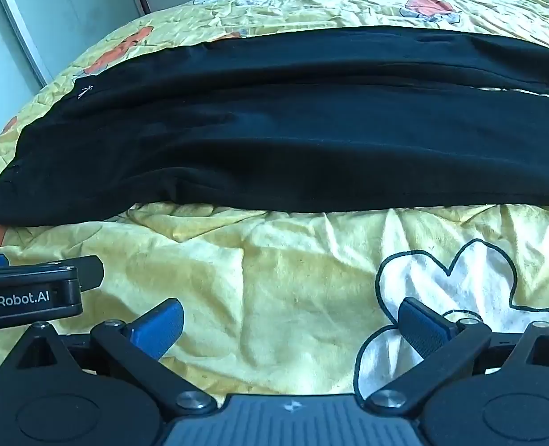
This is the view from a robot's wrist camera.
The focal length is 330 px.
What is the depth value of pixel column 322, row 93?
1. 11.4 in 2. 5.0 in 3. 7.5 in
1
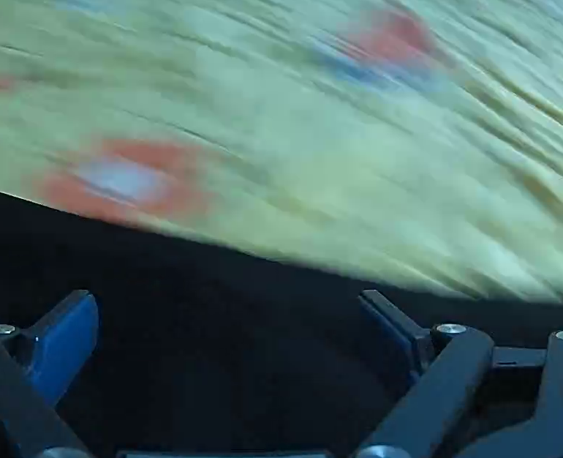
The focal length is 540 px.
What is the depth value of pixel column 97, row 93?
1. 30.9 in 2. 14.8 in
2
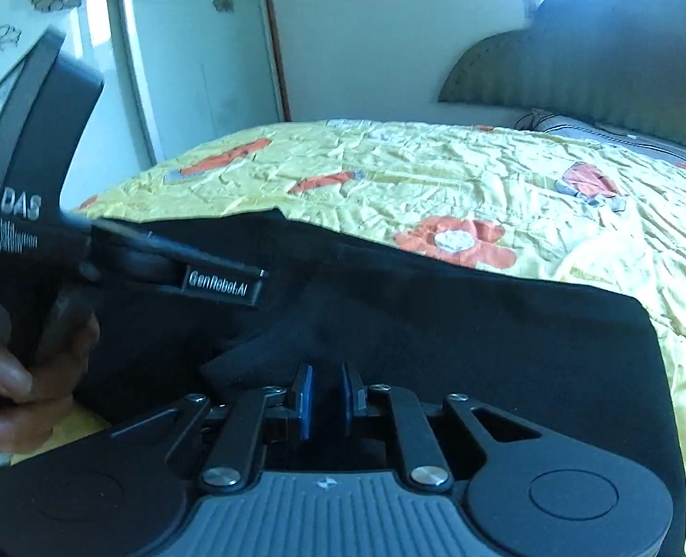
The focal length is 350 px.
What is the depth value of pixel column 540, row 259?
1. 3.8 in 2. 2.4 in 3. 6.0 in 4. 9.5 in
4
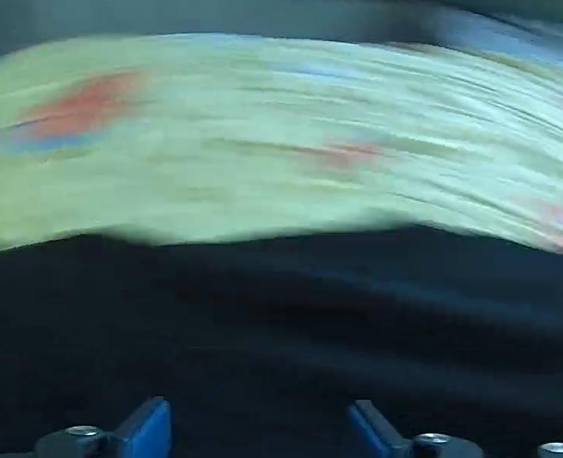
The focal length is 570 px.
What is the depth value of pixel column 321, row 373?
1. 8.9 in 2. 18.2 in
1
